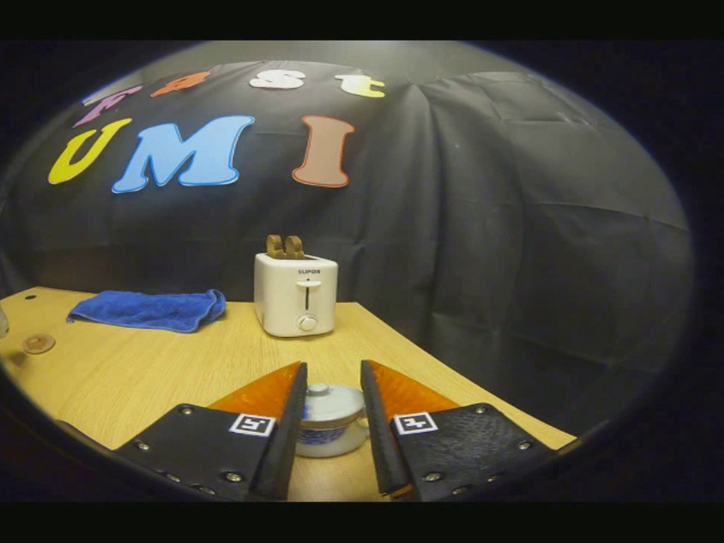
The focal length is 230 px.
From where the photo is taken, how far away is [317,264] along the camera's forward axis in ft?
1.028

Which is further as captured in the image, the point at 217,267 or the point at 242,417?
the point at 217,267

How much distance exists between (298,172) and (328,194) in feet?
0.343

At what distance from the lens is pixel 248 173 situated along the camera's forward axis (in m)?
0.449

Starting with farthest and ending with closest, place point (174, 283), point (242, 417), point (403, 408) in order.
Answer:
1. point (174, 283)
2. point (403, 408)
3. point (242, 417)

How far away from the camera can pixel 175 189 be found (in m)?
0.366

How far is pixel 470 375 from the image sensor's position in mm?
550

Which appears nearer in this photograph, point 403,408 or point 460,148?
point 403,408

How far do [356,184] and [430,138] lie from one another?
36.5 cm

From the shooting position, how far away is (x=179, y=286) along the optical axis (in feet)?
1.355

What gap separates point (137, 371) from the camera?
0.404ft

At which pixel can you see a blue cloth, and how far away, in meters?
[148,309], 0.242 meters

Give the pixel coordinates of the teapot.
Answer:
(329,428)

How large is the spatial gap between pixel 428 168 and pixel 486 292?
1.466 feet

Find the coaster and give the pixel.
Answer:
[38, 344]

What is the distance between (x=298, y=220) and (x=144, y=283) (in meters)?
0.443

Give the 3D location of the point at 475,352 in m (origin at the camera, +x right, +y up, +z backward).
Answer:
(0.347, -0.251, -0.558)

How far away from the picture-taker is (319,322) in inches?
12.88

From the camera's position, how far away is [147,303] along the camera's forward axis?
0.816 feet

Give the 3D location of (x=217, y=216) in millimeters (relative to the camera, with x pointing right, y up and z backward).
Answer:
(-322, 153, -434)
